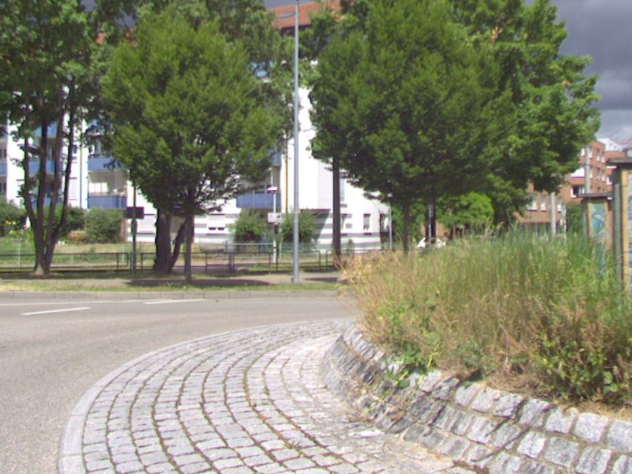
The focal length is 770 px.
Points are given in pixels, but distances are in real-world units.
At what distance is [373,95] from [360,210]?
33.0 m

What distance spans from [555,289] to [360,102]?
647 inches

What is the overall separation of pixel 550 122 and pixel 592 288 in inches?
993

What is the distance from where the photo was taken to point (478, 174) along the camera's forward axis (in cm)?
2126

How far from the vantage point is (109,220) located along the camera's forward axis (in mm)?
51897

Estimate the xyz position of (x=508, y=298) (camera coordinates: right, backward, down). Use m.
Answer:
(1.19, -4.94, 0.37)

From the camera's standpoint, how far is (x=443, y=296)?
19.4 ft

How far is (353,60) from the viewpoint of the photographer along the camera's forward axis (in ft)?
72.1

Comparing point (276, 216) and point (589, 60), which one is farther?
point (276, 216)

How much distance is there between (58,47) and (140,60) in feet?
13.2

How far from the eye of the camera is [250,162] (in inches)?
754

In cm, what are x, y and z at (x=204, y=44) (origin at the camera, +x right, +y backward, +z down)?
(-279, -1896, -466)

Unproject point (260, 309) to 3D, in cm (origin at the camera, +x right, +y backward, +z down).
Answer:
(-116, -1625, 147)

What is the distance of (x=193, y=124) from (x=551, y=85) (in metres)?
20.8

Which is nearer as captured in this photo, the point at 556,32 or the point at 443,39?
the point at 443,39

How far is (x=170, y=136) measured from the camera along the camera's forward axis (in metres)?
18.2

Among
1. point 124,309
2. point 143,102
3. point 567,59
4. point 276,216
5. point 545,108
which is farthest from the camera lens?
point 276,216

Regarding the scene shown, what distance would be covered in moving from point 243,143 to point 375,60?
440 cm

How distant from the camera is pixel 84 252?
4587 centimetres

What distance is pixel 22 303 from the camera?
17.0 meters

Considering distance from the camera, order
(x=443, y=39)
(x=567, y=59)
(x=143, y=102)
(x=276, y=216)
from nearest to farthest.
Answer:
(x=143, y=102)
(x=443, y=39)
(x=567, y=59)
(x=276, y=216)

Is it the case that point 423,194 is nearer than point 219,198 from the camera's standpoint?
No

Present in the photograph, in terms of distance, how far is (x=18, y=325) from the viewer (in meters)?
12.6
